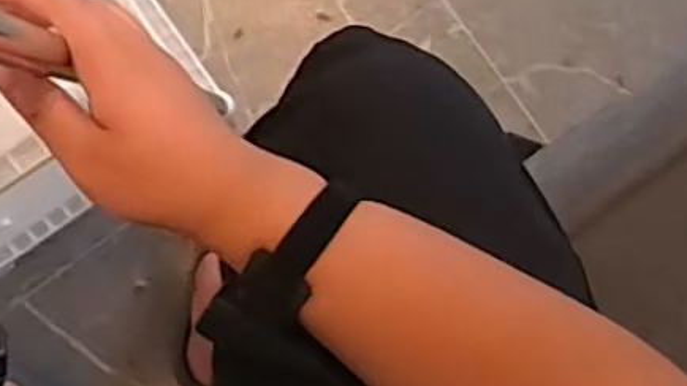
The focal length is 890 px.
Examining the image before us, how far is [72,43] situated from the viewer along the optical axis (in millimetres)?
437

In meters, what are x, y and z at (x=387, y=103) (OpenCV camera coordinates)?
(0.030, -0.059, 0.587)

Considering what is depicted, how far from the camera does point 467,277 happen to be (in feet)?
1.44

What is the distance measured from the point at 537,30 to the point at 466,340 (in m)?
0.67

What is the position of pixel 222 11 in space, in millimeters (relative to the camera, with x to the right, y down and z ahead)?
(-128, -196, 979)

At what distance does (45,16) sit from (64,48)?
0.02m

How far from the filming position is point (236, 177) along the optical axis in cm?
45.4

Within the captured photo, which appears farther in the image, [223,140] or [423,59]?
[423,59]

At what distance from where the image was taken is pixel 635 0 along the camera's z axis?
97.9 centimetres

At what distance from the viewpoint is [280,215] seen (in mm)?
452

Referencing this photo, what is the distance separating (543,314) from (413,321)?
6.4 cm

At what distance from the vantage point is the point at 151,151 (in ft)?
1.46

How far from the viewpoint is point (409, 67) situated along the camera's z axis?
581 mm

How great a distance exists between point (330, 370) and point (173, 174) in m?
0.14

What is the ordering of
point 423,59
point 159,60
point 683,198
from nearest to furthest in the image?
point 159,60 < point 423,59 < point 683,198

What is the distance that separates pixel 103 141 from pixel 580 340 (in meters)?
0.25

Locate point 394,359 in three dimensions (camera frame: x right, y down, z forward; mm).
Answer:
(26, 82, 439)

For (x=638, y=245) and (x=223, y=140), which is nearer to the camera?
(x=223, y=140)

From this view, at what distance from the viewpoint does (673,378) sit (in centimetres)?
42.2

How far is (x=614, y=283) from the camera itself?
70.4 cm

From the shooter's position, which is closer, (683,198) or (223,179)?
(223,179)

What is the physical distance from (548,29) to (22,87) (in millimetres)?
713

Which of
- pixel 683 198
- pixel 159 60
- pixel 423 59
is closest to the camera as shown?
pixel 159 60
